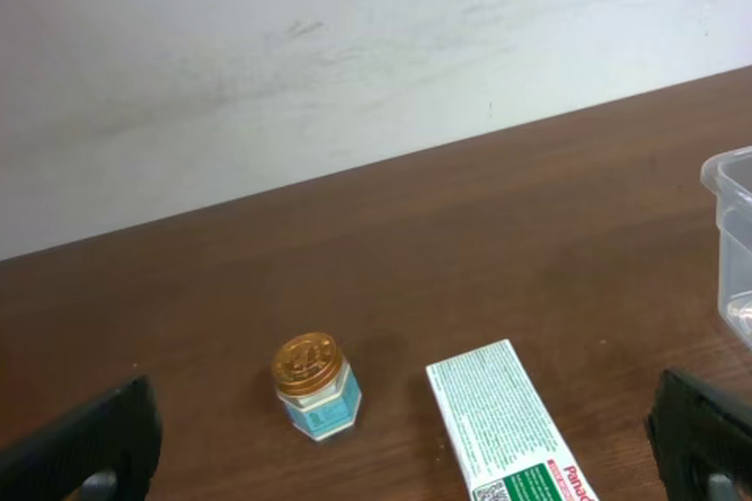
So in this shot, is the gold lid at (x=308, y=357) right or left of the box at (x=514, y=456)?
Answer: Left.
The jar at (x=319, y=393) stays put; if you carried the box at (x=514, y=456) there, would you move it right or left across the image?
Answer: Left.
